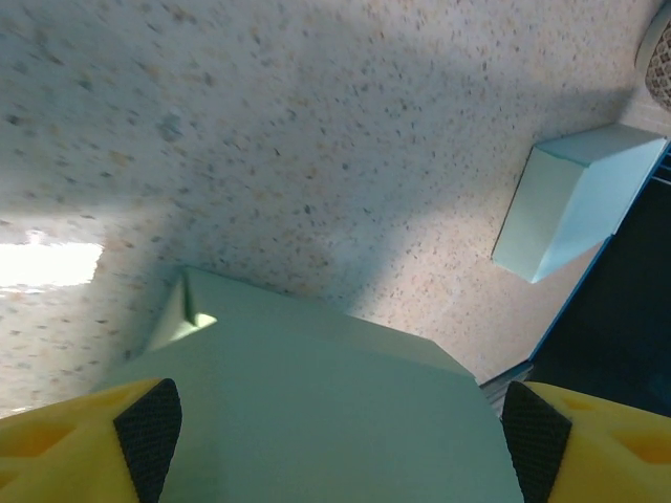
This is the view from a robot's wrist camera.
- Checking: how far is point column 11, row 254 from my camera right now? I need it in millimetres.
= 120
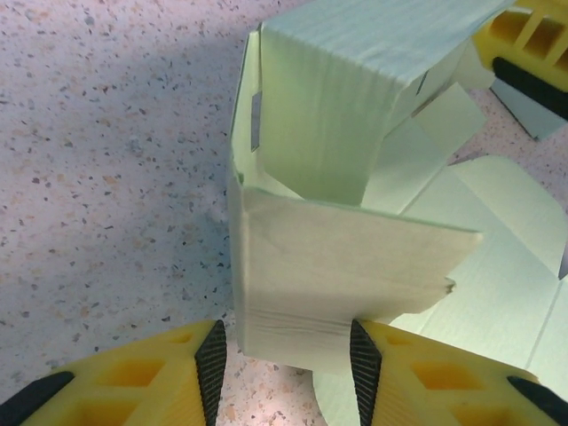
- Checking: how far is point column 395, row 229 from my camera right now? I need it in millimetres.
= 62
